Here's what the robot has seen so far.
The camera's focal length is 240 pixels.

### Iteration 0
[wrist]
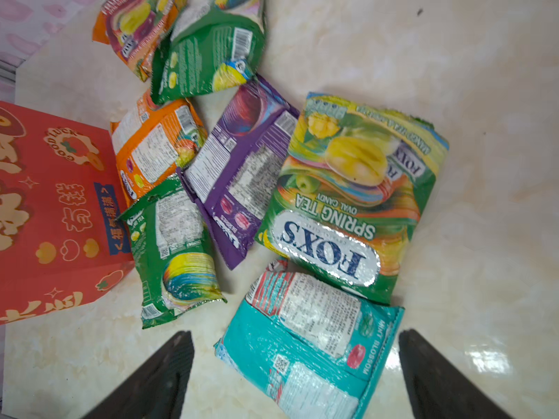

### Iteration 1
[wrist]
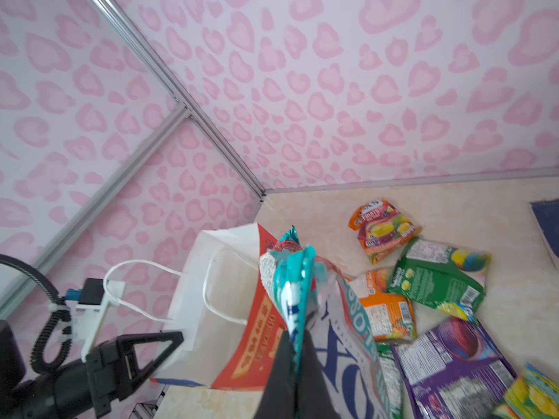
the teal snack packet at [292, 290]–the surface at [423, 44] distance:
507 mm
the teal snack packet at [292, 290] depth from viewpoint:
88 mm
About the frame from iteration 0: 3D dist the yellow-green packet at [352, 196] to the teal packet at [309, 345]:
118 mm
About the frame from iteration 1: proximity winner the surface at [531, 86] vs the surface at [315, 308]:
The surface at [315, 308]
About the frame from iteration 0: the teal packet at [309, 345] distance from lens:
188 mm
